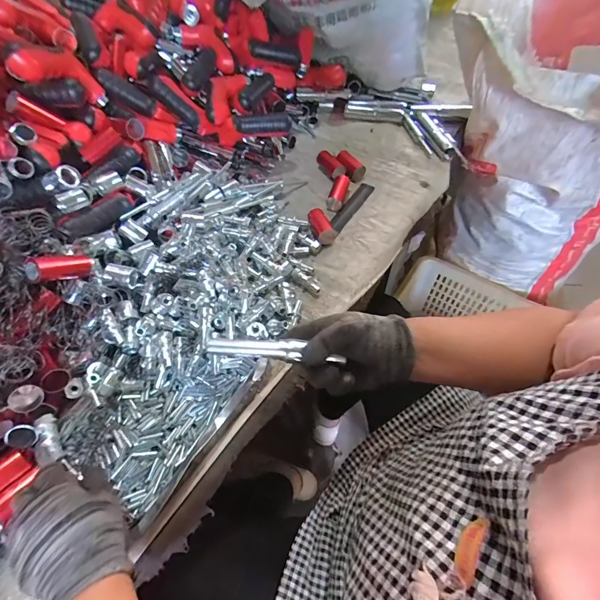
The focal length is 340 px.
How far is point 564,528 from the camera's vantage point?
0.166m

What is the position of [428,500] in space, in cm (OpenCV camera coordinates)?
(9.6, 15.0, 25.2)

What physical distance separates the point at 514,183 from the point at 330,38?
0.477 meters

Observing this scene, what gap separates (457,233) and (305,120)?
0.479 m

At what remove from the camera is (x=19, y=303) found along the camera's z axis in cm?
39.9

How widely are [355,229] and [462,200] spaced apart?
42.7 centimetres

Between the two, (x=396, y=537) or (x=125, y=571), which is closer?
(x=396, y=537)

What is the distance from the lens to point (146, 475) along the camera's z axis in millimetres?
384

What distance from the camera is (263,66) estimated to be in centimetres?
67.0

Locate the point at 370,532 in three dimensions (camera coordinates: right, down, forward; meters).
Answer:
(0.059, 0.195, 0.282)

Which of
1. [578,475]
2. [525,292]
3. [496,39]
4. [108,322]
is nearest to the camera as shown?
[578,475]

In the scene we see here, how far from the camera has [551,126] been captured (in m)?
0.518

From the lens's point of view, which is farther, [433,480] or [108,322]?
[108,322]

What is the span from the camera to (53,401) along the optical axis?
40.3 cm

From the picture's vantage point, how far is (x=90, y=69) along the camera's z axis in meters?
0.549

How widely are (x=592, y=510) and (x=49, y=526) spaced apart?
372mm

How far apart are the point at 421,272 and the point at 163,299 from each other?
77.5cm

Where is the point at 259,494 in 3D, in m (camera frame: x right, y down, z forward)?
(-0.078, 0.370, 0.640)

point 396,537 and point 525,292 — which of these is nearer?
point 396,537

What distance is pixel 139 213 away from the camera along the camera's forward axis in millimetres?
538

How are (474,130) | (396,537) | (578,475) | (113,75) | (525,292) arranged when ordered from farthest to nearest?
1. (525,292)
2. (474,130)
3. (113,75)
4. (396,537)
5. (578,475)

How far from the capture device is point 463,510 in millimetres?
230

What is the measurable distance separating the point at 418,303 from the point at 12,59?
105.3 centimetres
